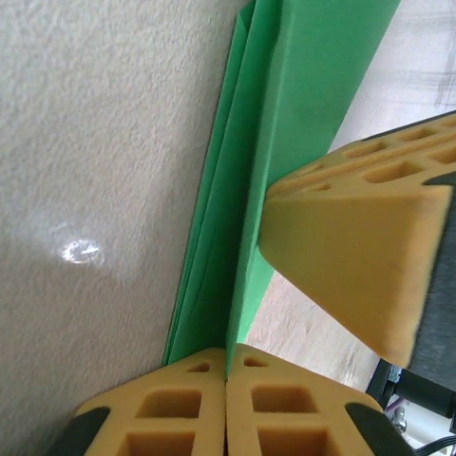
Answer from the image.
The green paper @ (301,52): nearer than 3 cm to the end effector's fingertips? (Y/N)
N.
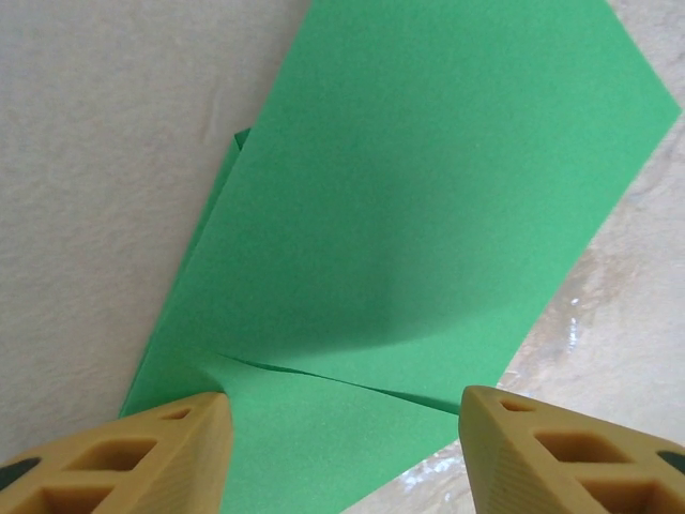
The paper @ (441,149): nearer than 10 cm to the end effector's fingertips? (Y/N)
Y.
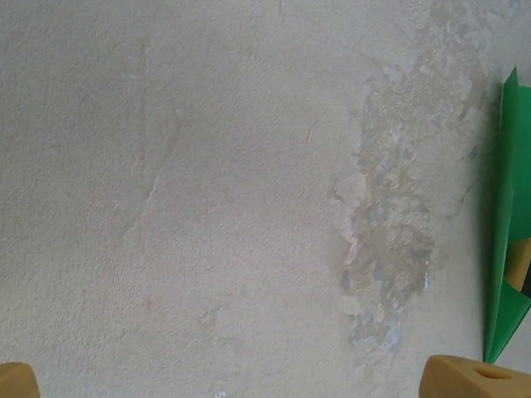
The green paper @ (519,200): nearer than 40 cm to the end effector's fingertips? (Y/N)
Y.
